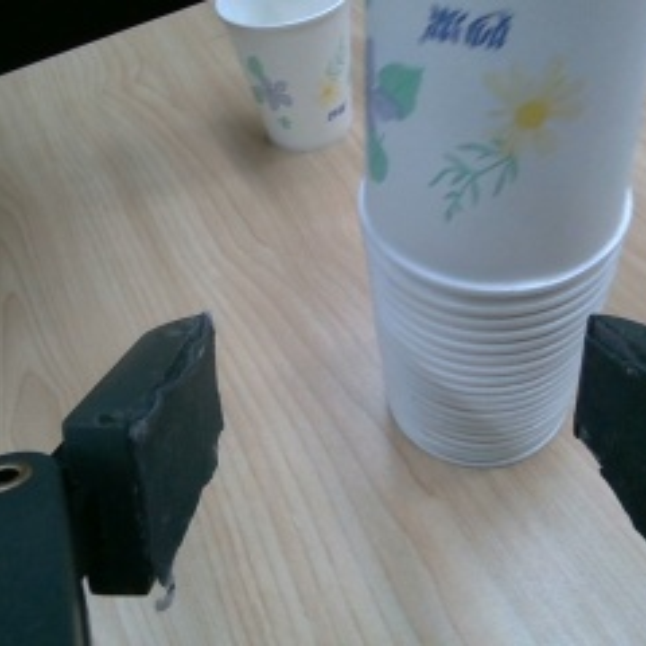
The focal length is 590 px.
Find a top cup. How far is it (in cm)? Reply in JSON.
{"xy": [510, 76], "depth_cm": 10.4}
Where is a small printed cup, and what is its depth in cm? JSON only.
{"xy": [286, 33], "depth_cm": 28.4}
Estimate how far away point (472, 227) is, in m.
0.129
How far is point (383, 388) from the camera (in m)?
0.242
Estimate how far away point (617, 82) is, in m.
0.110
